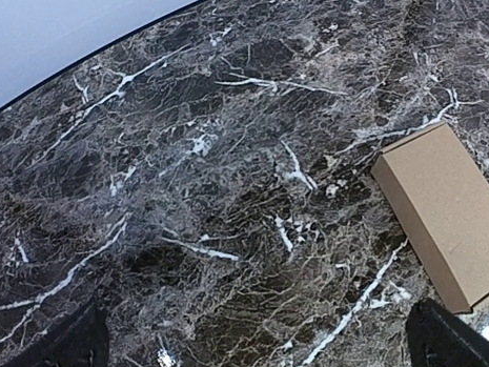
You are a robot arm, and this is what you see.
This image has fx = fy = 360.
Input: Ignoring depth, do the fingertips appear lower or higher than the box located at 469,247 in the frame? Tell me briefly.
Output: The fingertips are lower in the frame.
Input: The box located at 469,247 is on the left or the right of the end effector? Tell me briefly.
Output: Right, judging by the image.
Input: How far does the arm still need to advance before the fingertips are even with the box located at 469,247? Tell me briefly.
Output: Still 15.5 cm.
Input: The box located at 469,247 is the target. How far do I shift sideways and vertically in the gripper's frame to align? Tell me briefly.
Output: It's 19.6 cm to the right and 12.2 cm down.
